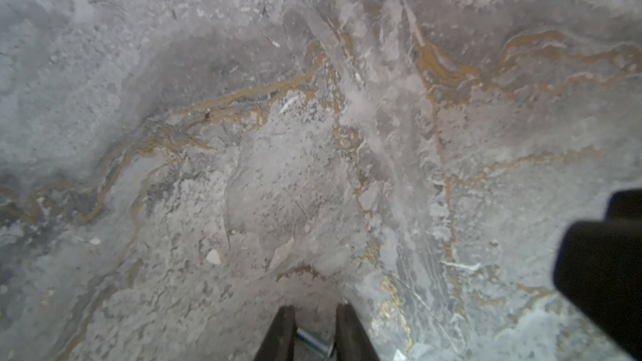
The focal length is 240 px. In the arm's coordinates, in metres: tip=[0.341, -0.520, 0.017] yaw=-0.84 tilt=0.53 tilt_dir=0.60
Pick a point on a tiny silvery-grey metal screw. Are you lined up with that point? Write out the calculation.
Tiny silvery-grey metal screw: pixel (322, 348)
Where the gripper would land: (315, 313)
Gap right in the image ~ 0.003 m
Gap up in the image ~ -0.012 m
Image right, in the arm's axes = (cos(yaw), sin(yaw)) = (cos(-0.84), sin(-0.84)) = (0.667, -0.745)
Image up, in the arm's axes = (-sin(yaw), cos(yaw)) = (0.745, 0.667)
Move = gap right * image right + gap up * image up = 0.003 * (0.667, -0.745) + (-0.012) * (0.745, 0.667) = (-0.007, -0.010) m
Goal = tip + move = (0.341, -0.520) + (-0.007, -0.010) = (0.334, -0.530) m
Distance to move = sqrt((-0.007)**2 + (-0.010)**2) = 0.012 m
Lined up (within 0.02 m)? 0.012 < 0.02, so yes
